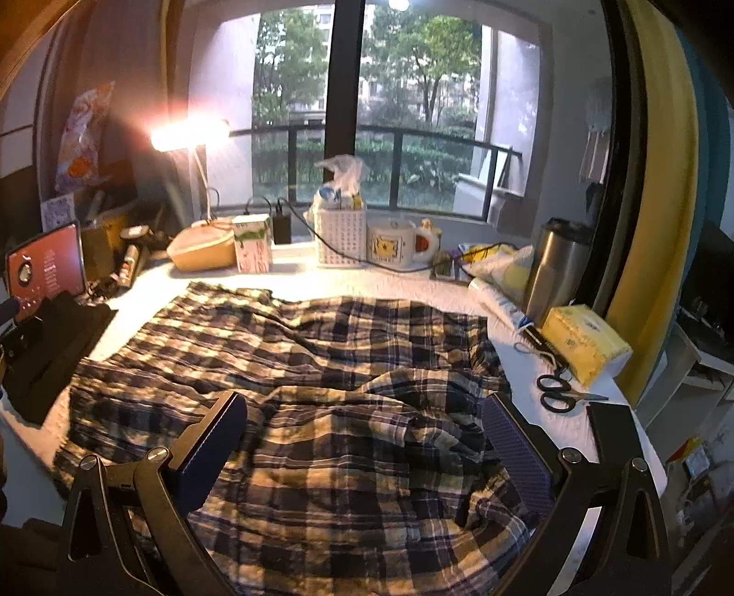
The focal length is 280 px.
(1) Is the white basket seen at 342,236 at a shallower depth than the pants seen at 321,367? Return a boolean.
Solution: false
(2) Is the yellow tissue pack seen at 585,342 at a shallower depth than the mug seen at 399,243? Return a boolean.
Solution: true
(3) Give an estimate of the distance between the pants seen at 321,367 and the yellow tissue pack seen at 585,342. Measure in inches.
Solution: 12.8
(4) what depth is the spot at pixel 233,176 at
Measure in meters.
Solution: 1.910
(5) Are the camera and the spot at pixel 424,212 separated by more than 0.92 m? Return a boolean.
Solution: true
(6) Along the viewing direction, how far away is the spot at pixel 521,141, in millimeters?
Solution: 1687
